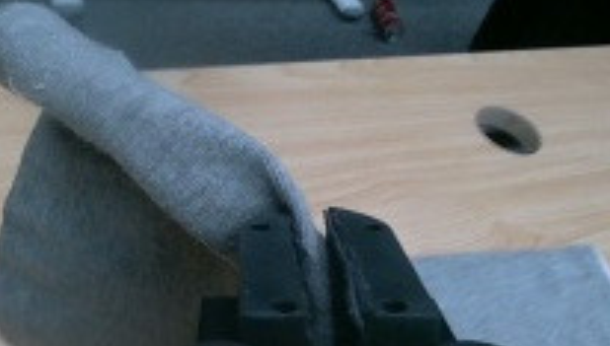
- distance from camera to the spot at (x=504, y=329)? Roughly is fine.
- ~33 cm.
- Quick one: depth of the spot at (x=484, y=78)? Roughly is fine.
- ~51 cm.
- What's the distance from my viewpoint to the spot at (x=229, y=220)? Roughly is fine.
- ~11 cm.
- How far from the camera would you say the spot at (x=377, y=300) is? Roughly is fine.
- ~8 cm.
- Let me know whether the spot at (x=371, y=190) is farther from the camera than 70 cm. Return a boolean.
- False
- What is the depth value of the spot at (x=170, y=13)? Roughly is fine.
- ~155 cm.
- How far off is the spot at (x=223, y=57) from the spot at (x=377, y=300)? Roughly is fine.
- ~145 cm.
